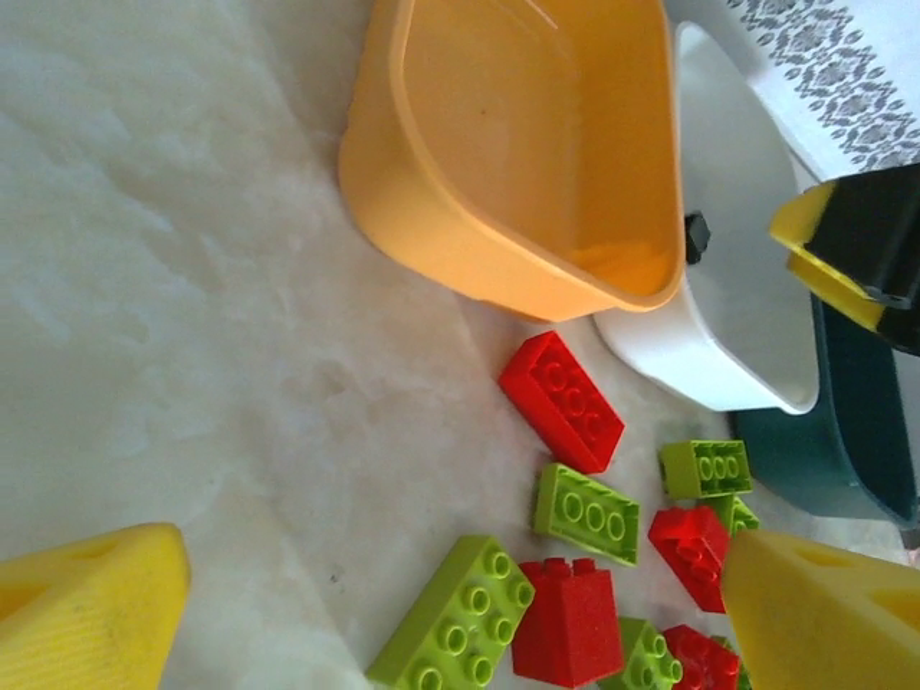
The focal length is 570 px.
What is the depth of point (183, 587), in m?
0.094
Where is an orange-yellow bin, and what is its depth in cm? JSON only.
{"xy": [509, 151], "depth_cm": 30.6}
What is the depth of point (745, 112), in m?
0.416
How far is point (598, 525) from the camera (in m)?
0.267
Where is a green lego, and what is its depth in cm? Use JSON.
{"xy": [650, 669], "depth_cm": 24.7}
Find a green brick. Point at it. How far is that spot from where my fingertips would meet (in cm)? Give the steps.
Where the fingertips would meet: pixel (455, 556), depth ≈ 9.4 cm
Green brick: pixel (454, 633), depth ≈ 19.7 cm
Forward = object depth - fingertip depth = 19.7 - 9.4 = 10.3 cm
Right of the fingertips ≈ 0.1 cm
Down from the fingertips ≈ 6.5 cm
Distance = √(forward² + right² + down²) = √(10.3² + 0.1² + 6.5²) = 12.2 cm
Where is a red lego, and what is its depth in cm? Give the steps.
Pixel: (544, 380)
Opposite edges: (520, 348), (607, 466)
Apparent size = √((607 - 520)² + (466 - 348)²) = 147 px
Actual size ≈ 6.9 cm
Distance = focal length × actual size / apparent size = 570 × 6.9 / 147 = 26.8 cm
